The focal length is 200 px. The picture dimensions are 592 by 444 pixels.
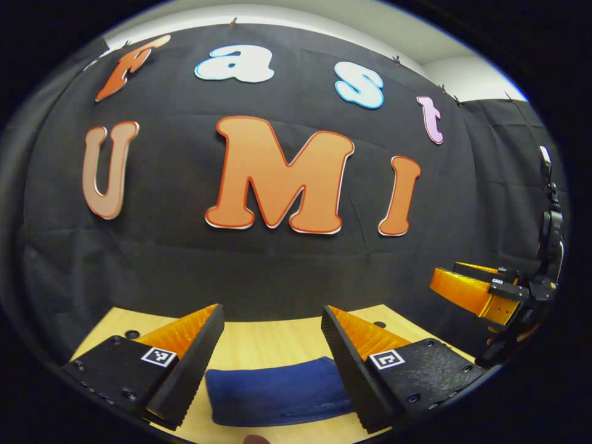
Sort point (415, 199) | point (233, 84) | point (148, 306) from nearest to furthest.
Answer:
point (233, 84)
point (148, 306)
point (415, 199)

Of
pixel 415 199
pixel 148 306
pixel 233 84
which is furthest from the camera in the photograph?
pixel 415 199

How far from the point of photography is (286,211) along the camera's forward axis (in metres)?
0.529

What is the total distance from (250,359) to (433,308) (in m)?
1.151

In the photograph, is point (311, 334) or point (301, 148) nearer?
point (301, 148)

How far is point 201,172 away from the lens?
440 millimetres

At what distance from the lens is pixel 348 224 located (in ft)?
2.027

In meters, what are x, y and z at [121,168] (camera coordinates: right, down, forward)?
(-0.450, -0.170, 0.350)

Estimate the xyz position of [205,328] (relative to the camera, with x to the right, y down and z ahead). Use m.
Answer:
(-0.054, 0.074, 0.095)

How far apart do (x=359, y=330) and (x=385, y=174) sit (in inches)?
25.17

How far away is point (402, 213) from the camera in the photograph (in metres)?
0.693

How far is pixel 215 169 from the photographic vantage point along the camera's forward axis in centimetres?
45.0

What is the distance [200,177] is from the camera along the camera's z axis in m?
0.442

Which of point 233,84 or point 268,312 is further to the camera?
point 268,312

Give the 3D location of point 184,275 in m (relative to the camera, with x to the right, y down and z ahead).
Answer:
(-0.330, 0.183, 0.500)

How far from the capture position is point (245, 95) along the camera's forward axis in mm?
424

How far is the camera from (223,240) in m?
0.503

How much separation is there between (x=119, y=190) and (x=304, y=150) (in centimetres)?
52.1

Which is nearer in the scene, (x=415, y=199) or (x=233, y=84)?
(x=233, y=84)

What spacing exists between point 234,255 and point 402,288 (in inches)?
34.06

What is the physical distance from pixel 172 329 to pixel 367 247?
685 mm

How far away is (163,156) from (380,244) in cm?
77.7

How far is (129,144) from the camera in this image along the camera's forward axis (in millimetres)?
345
